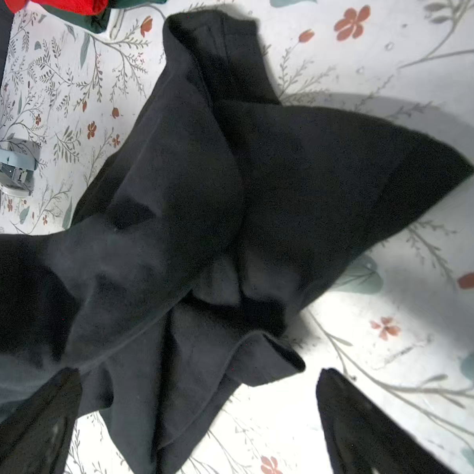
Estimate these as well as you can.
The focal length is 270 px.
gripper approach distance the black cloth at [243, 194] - 88 millimeters
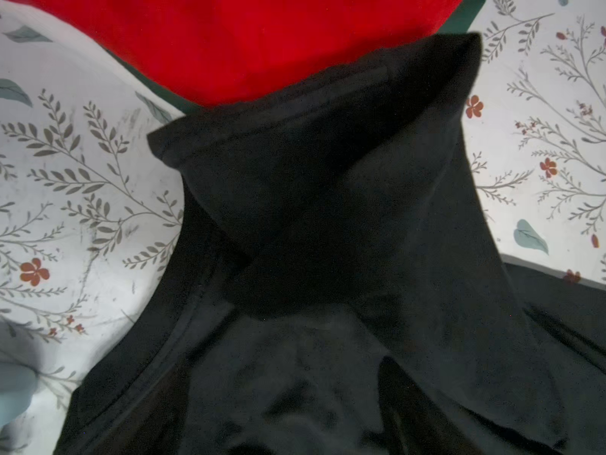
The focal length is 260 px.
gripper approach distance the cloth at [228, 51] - 72 millimeters
